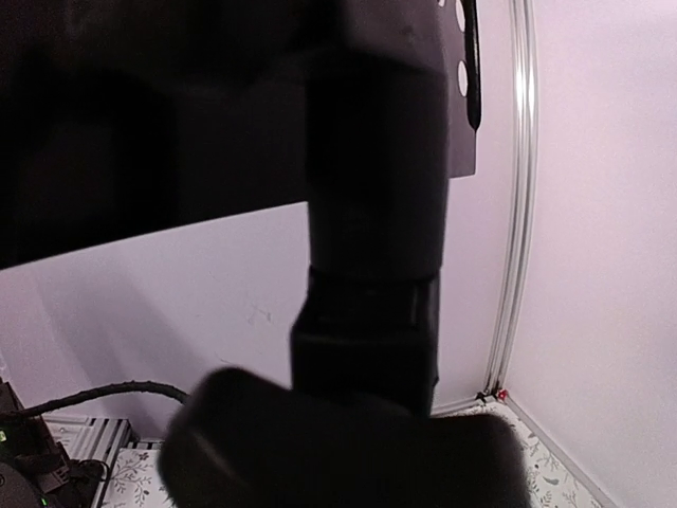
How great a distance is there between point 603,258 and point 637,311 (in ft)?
0.306

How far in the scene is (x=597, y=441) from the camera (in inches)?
15.64

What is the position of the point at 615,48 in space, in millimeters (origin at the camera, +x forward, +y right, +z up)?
(334, 374, 277)

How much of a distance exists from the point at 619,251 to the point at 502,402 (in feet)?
1.239

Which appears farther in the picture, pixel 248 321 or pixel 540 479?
pixel 248 321

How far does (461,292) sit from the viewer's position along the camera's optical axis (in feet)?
2.006

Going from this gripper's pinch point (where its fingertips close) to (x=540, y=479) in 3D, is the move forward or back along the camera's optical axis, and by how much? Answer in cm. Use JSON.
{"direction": "back", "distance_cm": 3.3}

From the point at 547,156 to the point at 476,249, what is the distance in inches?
8.03

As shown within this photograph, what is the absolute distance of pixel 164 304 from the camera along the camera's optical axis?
50.9cm

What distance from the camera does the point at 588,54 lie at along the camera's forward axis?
383mm

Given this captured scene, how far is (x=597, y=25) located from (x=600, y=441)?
610 mm

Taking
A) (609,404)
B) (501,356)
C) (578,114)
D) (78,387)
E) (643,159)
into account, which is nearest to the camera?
(643,159)

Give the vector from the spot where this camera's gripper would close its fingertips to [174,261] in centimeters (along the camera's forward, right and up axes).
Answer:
(40.2, -24.7, 3.8)

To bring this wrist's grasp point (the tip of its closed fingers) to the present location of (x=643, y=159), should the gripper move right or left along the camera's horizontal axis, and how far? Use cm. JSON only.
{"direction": "right", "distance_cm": 38.2}

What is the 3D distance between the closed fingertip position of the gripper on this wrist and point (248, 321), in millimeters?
477

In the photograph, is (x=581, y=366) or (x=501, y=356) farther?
(x=501, y=356)

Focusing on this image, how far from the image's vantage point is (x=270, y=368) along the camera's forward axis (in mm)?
574

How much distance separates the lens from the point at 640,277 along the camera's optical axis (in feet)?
1.156

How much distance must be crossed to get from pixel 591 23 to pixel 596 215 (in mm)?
286

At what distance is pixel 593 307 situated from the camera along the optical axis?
43.5 cm

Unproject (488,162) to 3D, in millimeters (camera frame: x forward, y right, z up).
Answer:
(556, 248, 150)

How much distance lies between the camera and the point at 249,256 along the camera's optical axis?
0.517 metres

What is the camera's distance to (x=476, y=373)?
2.217ft

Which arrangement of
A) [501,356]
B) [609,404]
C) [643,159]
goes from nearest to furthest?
[643,159], [609,404], [501,356]

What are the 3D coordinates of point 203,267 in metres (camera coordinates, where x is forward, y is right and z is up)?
(0.507, -0.202, -0.022)

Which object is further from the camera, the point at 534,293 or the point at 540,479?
the point at 534,293

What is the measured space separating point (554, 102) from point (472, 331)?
1.433 feet
